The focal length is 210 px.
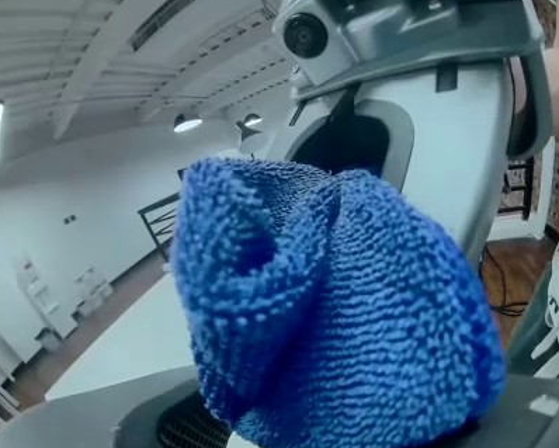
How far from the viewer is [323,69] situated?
0.107 meters

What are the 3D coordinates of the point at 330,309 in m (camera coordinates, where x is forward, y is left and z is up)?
(0.050, -0.013, -0.022)

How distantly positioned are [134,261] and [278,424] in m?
4.144

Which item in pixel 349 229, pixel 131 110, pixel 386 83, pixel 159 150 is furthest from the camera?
pixel 159 150

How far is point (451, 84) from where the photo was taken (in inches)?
2.47

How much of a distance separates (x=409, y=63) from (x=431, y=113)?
3.5 centimetres

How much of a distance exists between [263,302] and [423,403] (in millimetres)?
40

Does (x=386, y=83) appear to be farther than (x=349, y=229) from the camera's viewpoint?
Yes

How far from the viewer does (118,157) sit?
301.8cm

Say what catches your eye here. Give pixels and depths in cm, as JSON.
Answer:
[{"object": "bunched cloth", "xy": [330, 313], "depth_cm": 4.9}]

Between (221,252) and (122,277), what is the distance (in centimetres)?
410.9

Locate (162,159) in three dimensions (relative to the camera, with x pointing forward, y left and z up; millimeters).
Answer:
(3865, 2314, 1297)

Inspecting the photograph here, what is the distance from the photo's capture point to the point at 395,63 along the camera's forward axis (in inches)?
3.24

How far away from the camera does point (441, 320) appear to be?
0.036 metres

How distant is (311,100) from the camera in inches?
5.22

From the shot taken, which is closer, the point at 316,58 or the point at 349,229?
the point at 349,229

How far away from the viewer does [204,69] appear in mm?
2527

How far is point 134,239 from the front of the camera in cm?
327.1
